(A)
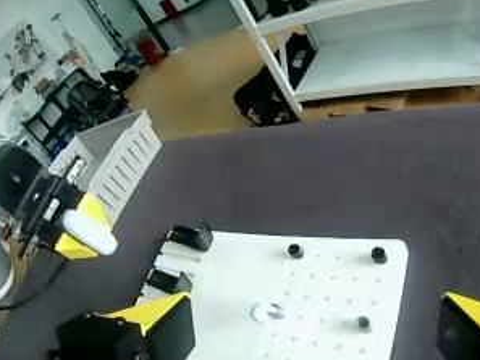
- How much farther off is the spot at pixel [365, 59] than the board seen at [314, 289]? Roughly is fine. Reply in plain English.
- Taking the board seen at [314, 289] as the reference, the spot at pixel [365, 59] is farther away by 1.3 m.
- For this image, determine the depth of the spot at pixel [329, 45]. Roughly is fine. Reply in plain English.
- Along the camera's viewing axis, the spot at pixel [329, 45] is 1.9 m out.
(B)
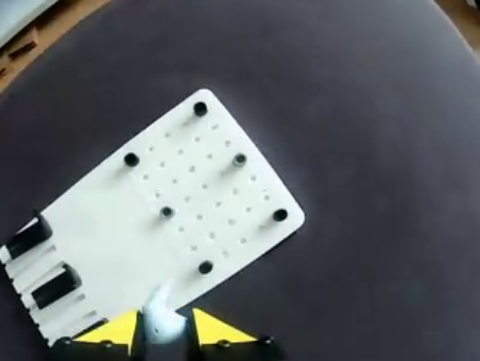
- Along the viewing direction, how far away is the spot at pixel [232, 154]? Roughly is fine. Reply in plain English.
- The camera's distance to the spot at pixel [232, 154] comes out to 0.3 m.
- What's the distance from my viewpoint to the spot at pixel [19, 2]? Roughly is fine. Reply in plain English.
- As far as I can tell, the spot at pixel [19, 2] is 1.0 m from the camera.
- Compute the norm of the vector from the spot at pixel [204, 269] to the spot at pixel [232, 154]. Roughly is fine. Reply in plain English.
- The straight-line distance between the spot at pixel [204, 269] and the spot at pixel [232, 154] is 0.1 m.
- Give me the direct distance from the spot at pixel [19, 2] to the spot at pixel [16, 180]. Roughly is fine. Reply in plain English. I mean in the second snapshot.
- In the real scene, the spot at pixel [19, 2] and the spot at pixel [16, 180] are separated by 1.4 m, point to point.
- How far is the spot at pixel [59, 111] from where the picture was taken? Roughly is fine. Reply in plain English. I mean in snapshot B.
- The z-distance from the camera to the spot at pixel [59, 111] is 0.3 m.
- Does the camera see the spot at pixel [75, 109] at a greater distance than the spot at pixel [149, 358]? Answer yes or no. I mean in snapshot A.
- yes
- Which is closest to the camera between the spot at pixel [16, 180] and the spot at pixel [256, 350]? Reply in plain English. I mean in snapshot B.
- For the spot at pixel [16, 180] versus the spot at pixel [256, 350], closer to the camera is the spot at pixel [256, 350].
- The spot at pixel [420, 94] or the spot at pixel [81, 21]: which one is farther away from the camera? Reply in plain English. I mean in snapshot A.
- Of the spot at pixel [420, 94] and the spot at pixel [81, 21], the one farther from the camera is the spot at pixel [81, 21].
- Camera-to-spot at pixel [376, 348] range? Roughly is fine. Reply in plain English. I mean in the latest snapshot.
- The photo places the spot at pixel [376, 348] at a depth of 0.3 m.
